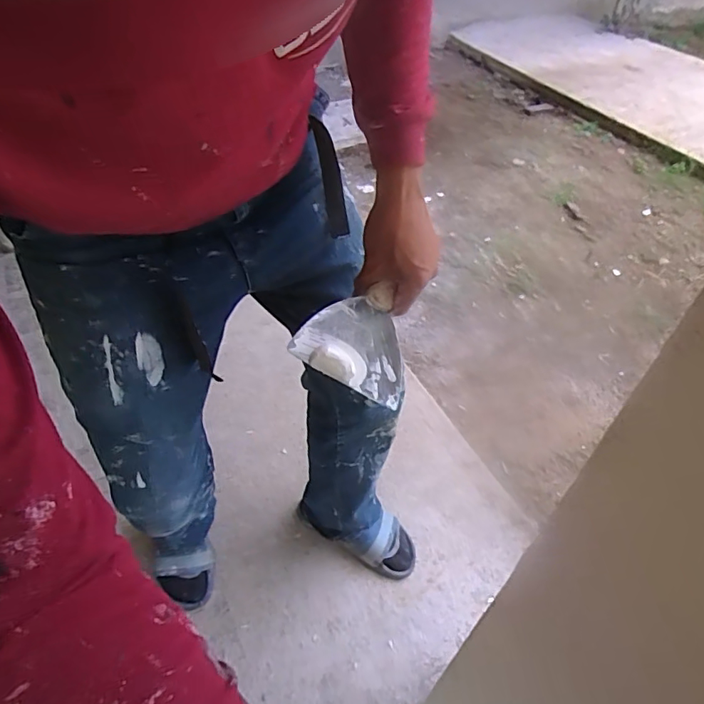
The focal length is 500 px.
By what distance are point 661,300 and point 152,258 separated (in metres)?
1.84

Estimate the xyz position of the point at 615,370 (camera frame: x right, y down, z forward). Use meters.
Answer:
(0.826, 0.057, 1.565)

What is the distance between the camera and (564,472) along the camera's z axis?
4.382 feet

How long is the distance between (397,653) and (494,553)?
0.28m

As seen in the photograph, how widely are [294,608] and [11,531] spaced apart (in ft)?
2.93

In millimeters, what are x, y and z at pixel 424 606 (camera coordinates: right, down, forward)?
(140, 494, 968)

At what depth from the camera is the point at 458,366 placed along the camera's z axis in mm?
1635

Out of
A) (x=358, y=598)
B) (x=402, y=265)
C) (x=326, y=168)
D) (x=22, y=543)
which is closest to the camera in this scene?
(x=22, y=543)

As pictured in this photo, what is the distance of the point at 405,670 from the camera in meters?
0.90

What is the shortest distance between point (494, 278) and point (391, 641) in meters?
1.37

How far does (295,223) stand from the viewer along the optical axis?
61.0 cm

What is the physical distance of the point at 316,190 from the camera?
24.07 inches

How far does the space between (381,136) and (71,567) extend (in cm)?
43.1

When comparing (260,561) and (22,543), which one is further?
(260,561)

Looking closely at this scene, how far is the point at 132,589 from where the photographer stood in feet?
0.81

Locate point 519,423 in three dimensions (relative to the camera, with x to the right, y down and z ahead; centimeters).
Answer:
(49.8, 21.3, 148.1)

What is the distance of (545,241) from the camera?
82.38 inches

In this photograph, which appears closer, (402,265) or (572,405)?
(402,265)

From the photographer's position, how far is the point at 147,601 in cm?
24.6

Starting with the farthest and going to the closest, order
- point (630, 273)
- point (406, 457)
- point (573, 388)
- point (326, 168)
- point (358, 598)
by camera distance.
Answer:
point (630, 273) → point (573, 388) → point (406, 457) → point (358, 598) → point (326, 168)

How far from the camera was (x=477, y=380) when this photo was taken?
5.260 ft

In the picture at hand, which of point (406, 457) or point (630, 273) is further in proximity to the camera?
point (630, 273)

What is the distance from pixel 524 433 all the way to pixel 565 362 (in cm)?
33.7
